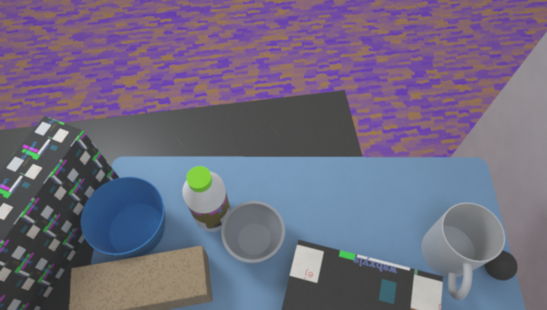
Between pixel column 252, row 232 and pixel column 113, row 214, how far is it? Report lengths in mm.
206
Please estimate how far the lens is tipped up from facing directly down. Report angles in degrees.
28
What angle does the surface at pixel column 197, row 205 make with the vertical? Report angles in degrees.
29
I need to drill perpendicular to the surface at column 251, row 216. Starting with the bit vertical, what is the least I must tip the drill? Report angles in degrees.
57
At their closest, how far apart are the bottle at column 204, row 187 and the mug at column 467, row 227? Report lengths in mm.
276
